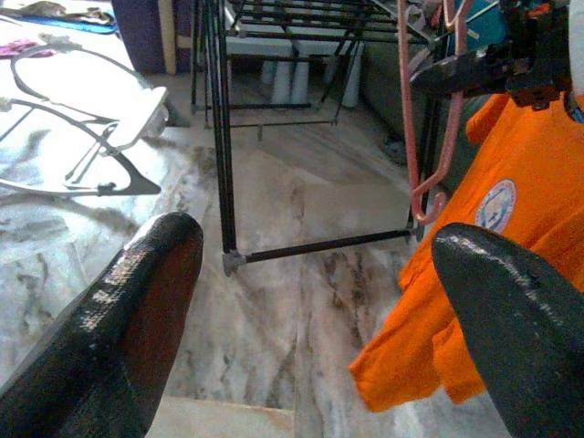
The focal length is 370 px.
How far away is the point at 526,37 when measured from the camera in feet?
0.850

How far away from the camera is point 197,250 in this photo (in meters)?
0.100

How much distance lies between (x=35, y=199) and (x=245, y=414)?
2.709 ft

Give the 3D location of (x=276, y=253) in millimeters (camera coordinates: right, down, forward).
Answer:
(-47, 93, 974)

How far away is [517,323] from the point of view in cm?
6.8

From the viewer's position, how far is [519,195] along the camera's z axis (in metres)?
0.448

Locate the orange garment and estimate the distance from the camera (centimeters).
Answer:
(531,193), 42.7 centimeters

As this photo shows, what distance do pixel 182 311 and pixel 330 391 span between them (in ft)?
2.610

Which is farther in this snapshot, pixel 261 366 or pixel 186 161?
pixel 186 161

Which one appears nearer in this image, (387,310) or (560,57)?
(560,57)

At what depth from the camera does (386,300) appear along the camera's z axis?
3.259 ft

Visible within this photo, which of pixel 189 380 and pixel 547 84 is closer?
pixel 547 84

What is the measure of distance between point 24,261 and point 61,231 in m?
0.113

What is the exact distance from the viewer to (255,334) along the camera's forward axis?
0.861 m

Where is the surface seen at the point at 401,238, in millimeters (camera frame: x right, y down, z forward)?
(335, 65, 1171)

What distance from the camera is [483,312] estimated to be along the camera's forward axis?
0.260ft

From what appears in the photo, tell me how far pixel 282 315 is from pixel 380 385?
1.007ft

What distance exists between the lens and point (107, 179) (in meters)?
1.125
